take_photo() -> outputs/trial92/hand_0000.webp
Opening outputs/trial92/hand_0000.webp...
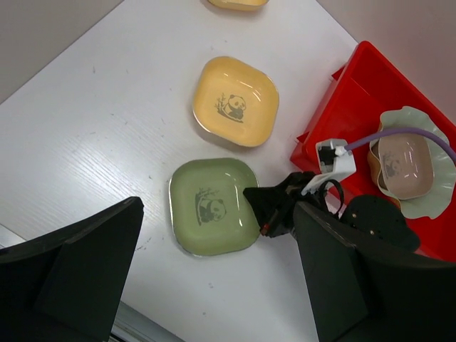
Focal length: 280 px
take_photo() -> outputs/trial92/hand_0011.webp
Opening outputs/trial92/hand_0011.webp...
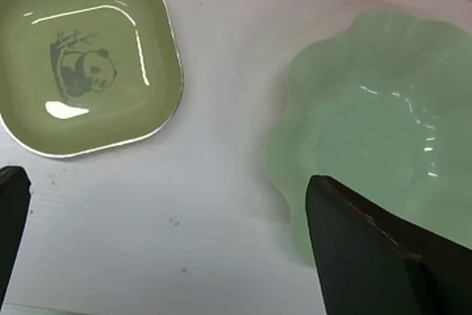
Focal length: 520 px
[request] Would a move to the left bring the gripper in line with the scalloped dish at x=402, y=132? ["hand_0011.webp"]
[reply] No.
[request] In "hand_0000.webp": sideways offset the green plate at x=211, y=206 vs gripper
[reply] 21 mm left.
